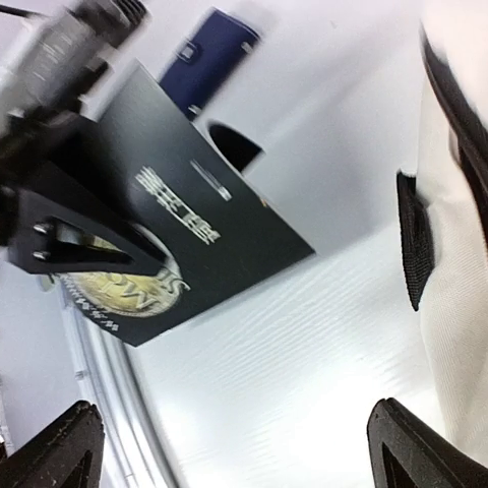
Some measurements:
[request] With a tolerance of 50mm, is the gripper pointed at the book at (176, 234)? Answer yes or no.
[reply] yes
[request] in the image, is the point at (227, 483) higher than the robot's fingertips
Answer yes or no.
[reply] no
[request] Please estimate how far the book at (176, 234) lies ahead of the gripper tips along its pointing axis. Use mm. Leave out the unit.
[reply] 86
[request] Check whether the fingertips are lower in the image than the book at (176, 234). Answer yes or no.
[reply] yes
